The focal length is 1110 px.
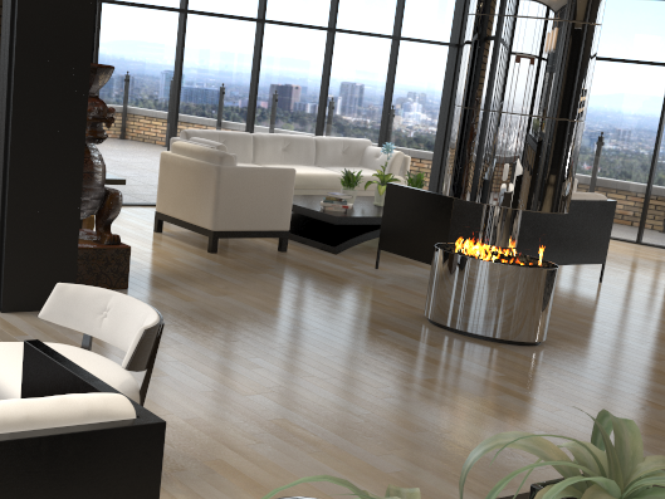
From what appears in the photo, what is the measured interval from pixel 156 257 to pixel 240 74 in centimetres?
380

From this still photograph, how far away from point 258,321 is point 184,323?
1.79ft

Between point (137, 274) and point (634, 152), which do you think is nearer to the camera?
point (137, 274)

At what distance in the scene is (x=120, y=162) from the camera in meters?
11.5

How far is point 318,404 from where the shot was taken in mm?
5625

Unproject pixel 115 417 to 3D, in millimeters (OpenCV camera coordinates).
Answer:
(-556, 430, 2784)

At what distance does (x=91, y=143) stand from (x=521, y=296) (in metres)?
3.06

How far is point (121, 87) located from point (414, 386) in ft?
20.6

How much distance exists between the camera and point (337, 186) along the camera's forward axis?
1212 cm

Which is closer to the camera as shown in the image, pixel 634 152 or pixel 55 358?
pixel 55 358

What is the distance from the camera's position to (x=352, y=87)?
1323cm

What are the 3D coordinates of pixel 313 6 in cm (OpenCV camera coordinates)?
(-22, -269, 1265)

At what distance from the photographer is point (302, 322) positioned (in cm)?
735

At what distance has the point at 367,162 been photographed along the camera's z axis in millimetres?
12926

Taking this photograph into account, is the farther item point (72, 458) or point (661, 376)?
point (661, 376)

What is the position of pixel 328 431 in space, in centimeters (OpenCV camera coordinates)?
(-2, 86, 521)

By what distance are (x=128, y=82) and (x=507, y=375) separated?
618 centimetres

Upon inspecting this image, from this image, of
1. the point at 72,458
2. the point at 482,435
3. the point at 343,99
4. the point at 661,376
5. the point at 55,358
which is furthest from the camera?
the point at 343,99

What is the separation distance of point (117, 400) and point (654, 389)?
184 inches

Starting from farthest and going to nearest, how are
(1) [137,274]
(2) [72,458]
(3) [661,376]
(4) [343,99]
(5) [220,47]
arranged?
(4) [343,99] → (5) [220,47] → (1) [137,274] → (3) [661,376] → (2) [72,458]

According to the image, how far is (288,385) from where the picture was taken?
19.3 feet

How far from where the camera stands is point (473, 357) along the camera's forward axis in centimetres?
698

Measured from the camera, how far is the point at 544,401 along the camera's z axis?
6.20 metres
